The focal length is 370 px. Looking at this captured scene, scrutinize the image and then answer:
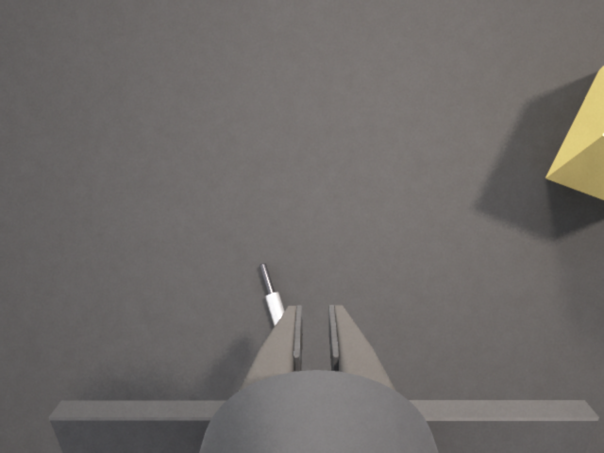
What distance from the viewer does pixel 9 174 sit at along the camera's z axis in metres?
0.276

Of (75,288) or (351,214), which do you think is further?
(75,288)

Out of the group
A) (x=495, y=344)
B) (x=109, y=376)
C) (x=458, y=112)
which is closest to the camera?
(x=495, y=344)

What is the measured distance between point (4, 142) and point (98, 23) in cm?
11.7

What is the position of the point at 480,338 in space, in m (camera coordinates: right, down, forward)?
(0.087, 0.054, 0.179)

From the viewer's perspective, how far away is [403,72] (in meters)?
0.210

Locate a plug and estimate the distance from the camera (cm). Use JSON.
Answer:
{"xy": [272, 296], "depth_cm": 20.1}

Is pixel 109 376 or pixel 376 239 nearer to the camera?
pixel 376 239

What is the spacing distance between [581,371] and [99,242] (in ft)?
0.915

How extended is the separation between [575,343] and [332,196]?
0.135 meters

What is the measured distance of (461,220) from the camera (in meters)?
0.190

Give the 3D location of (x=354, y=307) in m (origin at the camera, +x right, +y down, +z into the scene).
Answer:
(0.028, 0.043, 0.196)

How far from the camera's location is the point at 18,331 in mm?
251

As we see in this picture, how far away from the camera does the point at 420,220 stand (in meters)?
0.195

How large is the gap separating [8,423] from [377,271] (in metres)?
0.259

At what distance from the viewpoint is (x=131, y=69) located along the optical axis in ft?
0.859

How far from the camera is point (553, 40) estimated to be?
0.192 metres

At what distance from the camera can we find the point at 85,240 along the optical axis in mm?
249
